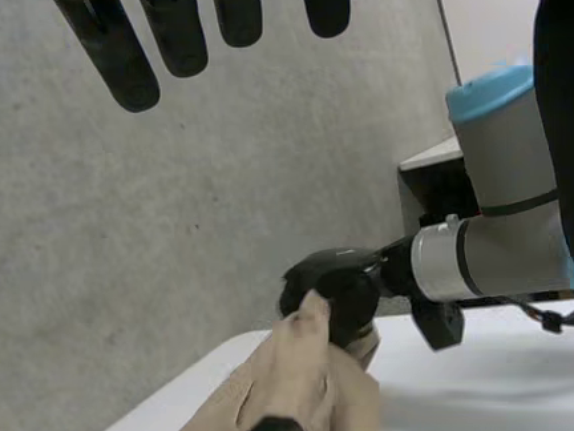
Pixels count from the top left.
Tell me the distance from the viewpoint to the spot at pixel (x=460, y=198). The estimated depth of the spot at pixel (x=460, y=198) from the camera is 1.87 m.
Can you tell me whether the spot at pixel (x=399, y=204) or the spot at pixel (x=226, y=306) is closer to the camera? Depth-wise, of the spot at pixel (x=399, y=204) and the spot at pixel (x=226, y=306), the nearer is the spot at pixel (x=226, y=306).
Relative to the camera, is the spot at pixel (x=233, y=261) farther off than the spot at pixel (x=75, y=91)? Yes.
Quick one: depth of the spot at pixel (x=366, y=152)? The camera is separated from the spot at pixel (x=366, y=152) by 1.57 m.
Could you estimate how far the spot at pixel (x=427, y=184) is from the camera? From the viewpoint of this photo, the spot at pixel (x=427, y=184) is 1.95 m away.
